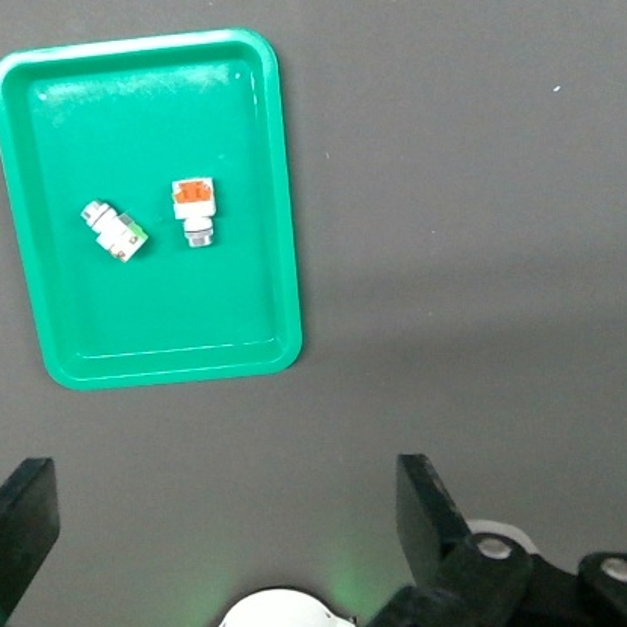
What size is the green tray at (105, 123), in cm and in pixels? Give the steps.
Actual span: about 32.9 cm
Opposite edges: (129, 39), (163, 380)
Apparent span = sqrt((163 - 129)^2 + (380 - 39)^2) = 343 px
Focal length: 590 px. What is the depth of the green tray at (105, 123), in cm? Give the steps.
Depth = focal length * actual span / apparent span = 590 * 32.9 / 343 = 56.6 cm
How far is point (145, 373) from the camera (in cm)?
59.9
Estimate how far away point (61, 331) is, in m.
0.598
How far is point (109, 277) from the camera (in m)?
0.600
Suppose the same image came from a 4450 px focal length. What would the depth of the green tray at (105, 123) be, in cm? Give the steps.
Depth = focal length * actual span / apparent span = 4450 * 32.9 / 343 = 426.8 cm
